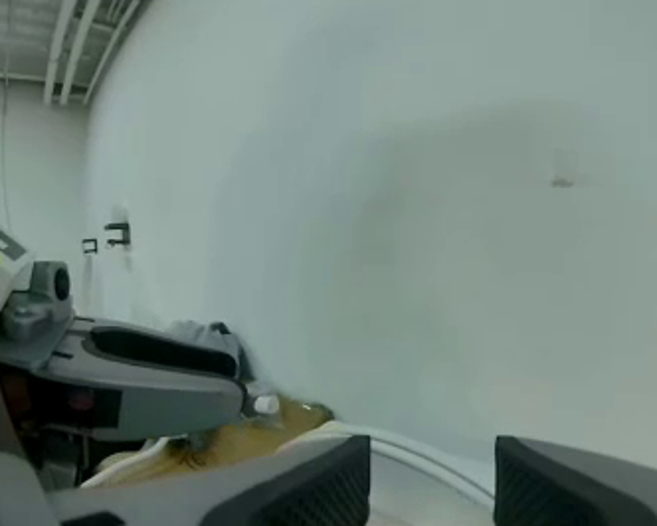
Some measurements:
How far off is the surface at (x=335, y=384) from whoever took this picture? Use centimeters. Roughly 54.2 centimeters.
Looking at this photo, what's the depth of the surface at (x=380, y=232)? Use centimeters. Roughly 45.0 centimeters.
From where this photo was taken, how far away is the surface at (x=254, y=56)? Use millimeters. Roughly 677 millimeters.
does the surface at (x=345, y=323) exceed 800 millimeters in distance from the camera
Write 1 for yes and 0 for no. 0
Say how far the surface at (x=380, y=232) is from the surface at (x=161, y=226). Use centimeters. Roughly 96.3 centimeters.
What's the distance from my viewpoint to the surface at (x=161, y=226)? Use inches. Roughly 43.8 inches.
